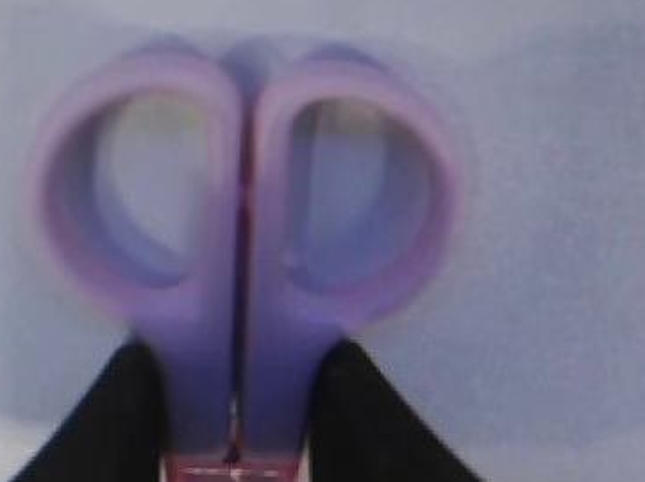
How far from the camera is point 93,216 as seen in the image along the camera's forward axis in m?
0.109

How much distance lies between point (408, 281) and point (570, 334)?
0.025m

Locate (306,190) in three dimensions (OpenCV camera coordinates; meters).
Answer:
(-0.002, -0.006, 0.109)

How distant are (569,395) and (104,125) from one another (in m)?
0.073

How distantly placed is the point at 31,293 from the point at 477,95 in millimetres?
62

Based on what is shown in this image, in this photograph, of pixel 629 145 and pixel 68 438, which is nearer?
pixel 68 438

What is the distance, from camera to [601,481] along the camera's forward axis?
0.435ft

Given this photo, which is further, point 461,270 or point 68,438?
point 461,270

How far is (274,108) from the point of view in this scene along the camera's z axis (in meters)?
0.101

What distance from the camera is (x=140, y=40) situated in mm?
101

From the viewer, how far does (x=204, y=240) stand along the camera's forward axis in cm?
10.8

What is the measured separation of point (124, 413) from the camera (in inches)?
3.80

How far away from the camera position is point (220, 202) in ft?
0.345

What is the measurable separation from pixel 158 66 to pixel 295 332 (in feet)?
0.125

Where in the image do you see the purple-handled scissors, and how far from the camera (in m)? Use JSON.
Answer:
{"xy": [240, 222], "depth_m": 0.109}

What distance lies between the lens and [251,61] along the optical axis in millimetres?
103

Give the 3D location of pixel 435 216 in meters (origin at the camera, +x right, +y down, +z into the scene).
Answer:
(0.014, -0.003, 0.111)
